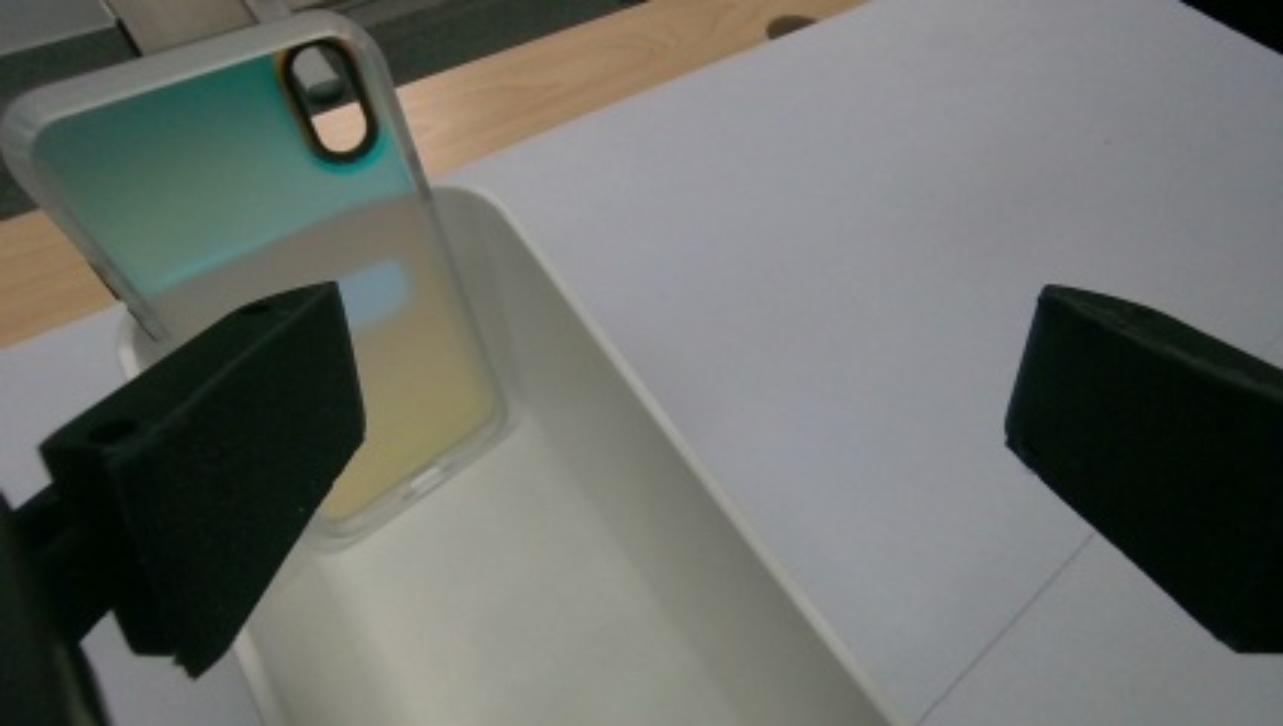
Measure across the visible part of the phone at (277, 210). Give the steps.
Actual size: about 14.8 cm
Edge pixels: (151, 59), (480, 451)
Size in pixels = sqrt((480 - 151)^2 + (451 - 59)^2) = 512 px
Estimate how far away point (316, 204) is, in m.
0.166
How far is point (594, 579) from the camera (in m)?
0.220
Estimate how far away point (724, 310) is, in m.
0.289
